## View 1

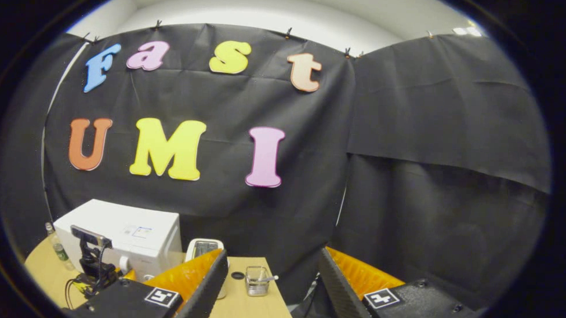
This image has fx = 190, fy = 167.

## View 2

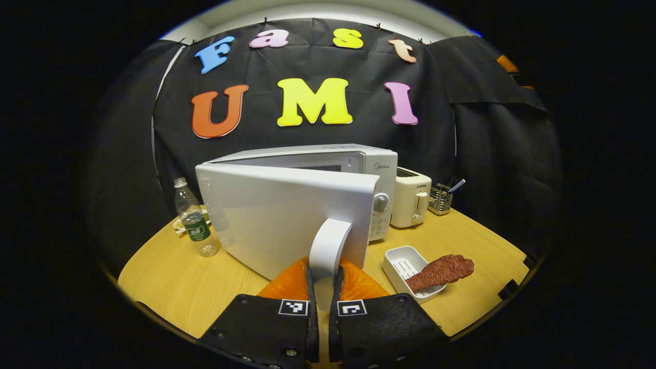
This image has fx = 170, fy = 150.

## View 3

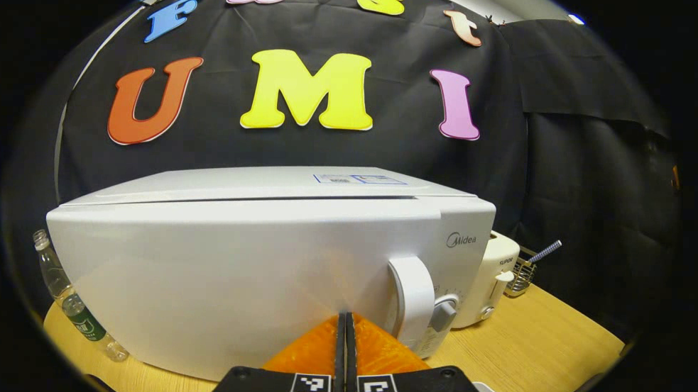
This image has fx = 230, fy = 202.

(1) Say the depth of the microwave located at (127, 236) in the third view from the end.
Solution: It's roughly 0.329 m from the lens.
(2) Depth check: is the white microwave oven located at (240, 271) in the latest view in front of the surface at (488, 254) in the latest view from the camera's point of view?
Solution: Yes
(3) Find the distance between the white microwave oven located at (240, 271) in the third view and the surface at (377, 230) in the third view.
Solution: About 0.082 m.
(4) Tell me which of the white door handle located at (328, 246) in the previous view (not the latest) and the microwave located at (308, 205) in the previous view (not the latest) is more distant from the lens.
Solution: The microwave lies farther out.
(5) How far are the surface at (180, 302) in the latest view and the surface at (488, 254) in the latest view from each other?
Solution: 0.320 m or so.
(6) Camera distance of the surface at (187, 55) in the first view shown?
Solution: Around 0.744 m.
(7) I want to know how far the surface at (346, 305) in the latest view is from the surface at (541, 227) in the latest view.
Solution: Looks like 0.914 m.
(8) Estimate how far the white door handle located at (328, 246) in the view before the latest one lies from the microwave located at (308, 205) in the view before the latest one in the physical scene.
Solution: It's about 0.041 m.
